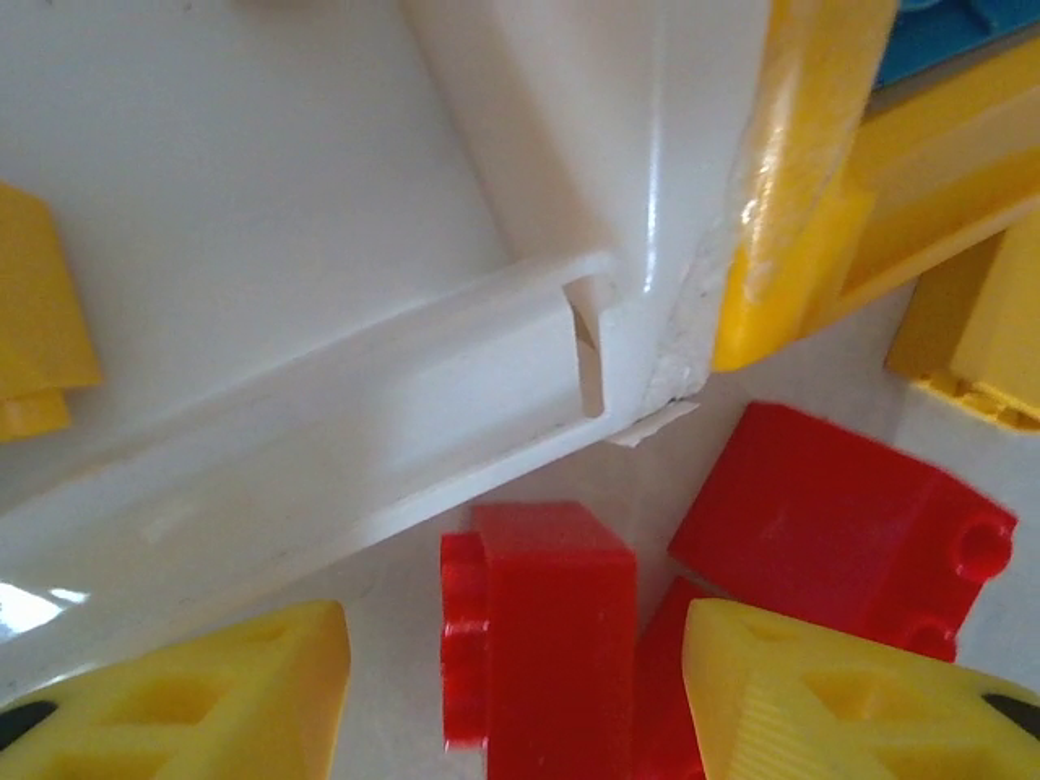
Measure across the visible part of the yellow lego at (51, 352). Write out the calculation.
Physical size ≈ 3.2 cm
Opposite edges: (51, 213), (51, 431)
Size in pixels = 431 − 213 = 218 px
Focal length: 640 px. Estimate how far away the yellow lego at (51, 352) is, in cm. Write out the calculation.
Depth = focal length × physical size / size in pixels = 640 × 3.2 / 218 = 9.4 cm
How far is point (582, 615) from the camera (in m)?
0.08
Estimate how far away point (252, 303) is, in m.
0.10
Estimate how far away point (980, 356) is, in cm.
10.5
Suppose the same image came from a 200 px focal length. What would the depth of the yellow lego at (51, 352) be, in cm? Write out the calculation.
Depth = focal length × physical size / size in pixels = 200 × 3.2 / 218 = 2.9 cm
